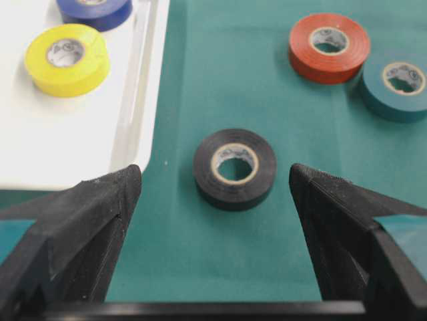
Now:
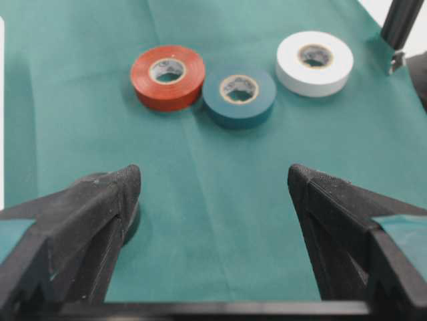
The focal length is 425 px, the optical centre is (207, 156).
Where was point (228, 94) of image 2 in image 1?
[389, 80]
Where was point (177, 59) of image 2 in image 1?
[341, 31]
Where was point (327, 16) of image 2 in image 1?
out of view
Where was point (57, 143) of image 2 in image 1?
[203, 89]
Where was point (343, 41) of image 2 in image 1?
out of view
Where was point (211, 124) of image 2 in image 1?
[363, 107]
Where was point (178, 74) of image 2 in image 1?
[337, 47]
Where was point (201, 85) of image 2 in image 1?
[361, 64]
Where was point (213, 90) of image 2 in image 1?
[375, 73]
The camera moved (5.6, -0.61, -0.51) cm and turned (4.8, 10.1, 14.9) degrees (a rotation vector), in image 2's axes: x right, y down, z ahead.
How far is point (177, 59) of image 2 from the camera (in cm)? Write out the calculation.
Match in image 1: (341, 31)
Lens distortion: small
Corrected for the turn = (341, 31) rotated by (-4.8, -10.1, -14.9) degrees = (231, 53)
Shift in x = 231 − 177 = 54 px
Pixels from centre = 231 − 207 = 24 px
Depth = (focal length × move right − pixels from centre × move ahead) ÷ shift = (425 × 5.6 − 24 × (-0.51)) ÷ 54 = (2380 − (-12.24)) ÷ 54 = 2392.24 ÷ 54 = 44.3 cm
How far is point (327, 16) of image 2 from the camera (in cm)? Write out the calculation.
Match in image 1: out of view, so can't triangulate
Depth ≈ 49.5 cm
